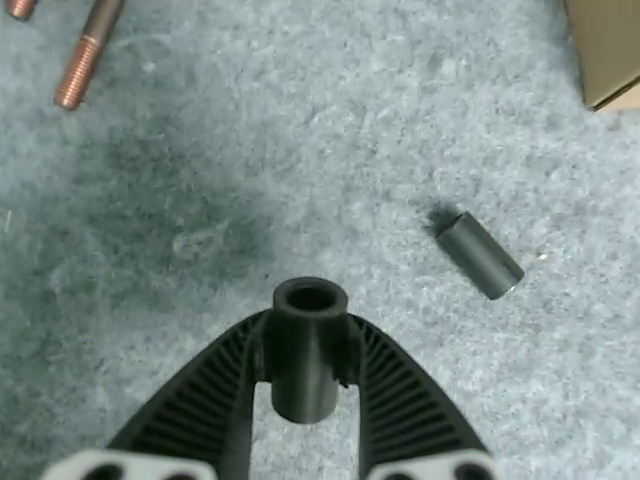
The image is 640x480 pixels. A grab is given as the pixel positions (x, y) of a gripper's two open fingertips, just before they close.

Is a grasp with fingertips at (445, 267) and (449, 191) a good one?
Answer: No

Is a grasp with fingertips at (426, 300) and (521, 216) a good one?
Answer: Yes

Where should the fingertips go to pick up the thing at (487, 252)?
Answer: [[440, 288], [507, 226]]

